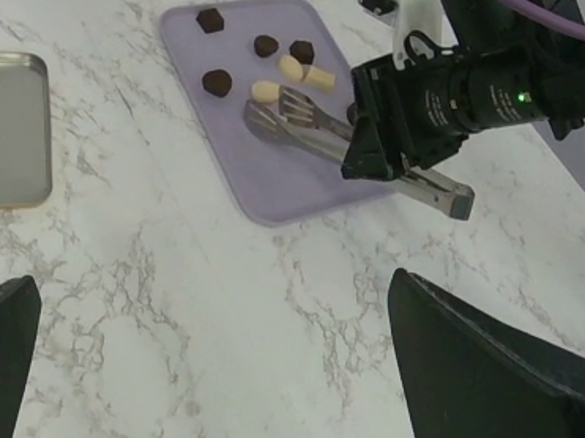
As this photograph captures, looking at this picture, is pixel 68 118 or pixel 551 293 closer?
pixel 68 118

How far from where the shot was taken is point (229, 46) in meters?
0.743

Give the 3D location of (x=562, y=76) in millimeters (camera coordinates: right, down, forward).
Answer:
(171, -91, 414)

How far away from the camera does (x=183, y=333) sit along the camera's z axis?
55.8 cm

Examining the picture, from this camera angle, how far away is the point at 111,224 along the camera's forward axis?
58.0cm

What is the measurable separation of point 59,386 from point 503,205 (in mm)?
552

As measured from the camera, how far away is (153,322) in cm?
55.1

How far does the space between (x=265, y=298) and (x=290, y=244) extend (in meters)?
0.068

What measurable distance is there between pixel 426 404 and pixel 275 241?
51.3 cm

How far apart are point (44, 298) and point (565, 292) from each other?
574 millimetres

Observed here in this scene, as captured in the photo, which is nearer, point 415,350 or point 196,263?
point 415,350

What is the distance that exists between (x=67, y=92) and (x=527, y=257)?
55.4 cm

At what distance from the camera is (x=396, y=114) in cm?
51.3

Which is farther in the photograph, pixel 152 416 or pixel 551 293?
pixel 551 293

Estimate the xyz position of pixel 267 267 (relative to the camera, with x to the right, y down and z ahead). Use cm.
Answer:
(-2.6, 4.8, 62.1)

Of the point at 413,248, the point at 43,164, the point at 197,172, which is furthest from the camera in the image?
the point at 413,248

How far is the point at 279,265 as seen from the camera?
0.627 metres

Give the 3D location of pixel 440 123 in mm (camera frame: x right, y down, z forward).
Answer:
(114, -75, 497)

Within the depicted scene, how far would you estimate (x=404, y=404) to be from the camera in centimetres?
60.6

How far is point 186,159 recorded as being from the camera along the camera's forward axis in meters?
0.647

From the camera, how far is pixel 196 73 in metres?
0.704

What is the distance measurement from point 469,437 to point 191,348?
470mm

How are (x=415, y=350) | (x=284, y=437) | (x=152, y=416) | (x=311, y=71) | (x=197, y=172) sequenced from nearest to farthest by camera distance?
(x=415, y=350) < (x=152, y=416) < (x=284, y=437) < (x=197, y=172) < (x=311, y=71)
